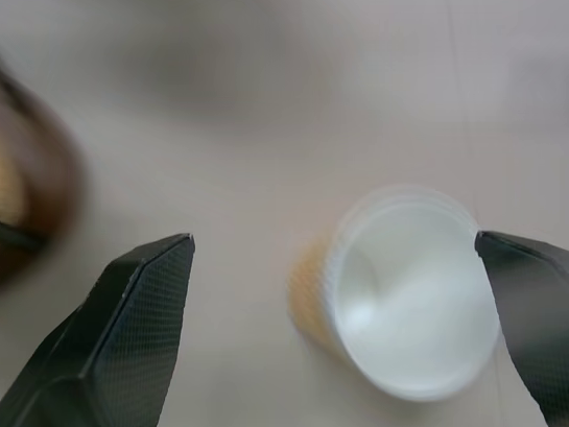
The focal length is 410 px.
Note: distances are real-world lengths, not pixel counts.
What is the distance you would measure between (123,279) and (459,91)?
28.3cm

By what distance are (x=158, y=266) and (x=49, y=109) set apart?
0.161 m

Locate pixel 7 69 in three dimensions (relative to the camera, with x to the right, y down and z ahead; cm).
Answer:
(-13.0, -6.8, 19.4)

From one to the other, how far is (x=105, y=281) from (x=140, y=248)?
15 mm

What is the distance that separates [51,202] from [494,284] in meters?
0.186

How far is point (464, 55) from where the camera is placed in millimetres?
295

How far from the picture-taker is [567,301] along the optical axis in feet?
0.222

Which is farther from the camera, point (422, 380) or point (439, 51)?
point (439, 51)

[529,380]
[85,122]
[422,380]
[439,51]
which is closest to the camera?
[529,380]

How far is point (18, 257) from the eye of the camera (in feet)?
0.604

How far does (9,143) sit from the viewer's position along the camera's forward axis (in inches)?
7.41

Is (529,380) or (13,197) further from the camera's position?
(13,197)

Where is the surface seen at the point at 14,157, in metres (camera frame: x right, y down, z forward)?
(-0.123, -0.026, 0.188)

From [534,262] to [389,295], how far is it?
0.475ft

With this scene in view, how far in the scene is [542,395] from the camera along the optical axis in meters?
0.074

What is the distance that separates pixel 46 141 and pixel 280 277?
5.22 inches

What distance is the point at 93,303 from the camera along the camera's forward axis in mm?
67

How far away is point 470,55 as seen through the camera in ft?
0.973

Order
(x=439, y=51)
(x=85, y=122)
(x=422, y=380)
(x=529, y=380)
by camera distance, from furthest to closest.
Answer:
1. (x=439, y=51)
2. (x=85, y=122)
3. (x=422, y=380)
4. (x=529, y=380)

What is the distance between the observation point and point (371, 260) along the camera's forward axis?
0.751 ft

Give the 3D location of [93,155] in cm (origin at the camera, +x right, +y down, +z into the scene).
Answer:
(-9.4, -2.9, 20.4)

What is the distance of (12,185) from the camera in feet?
0.606

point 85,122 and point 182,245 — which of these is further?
point 85,122
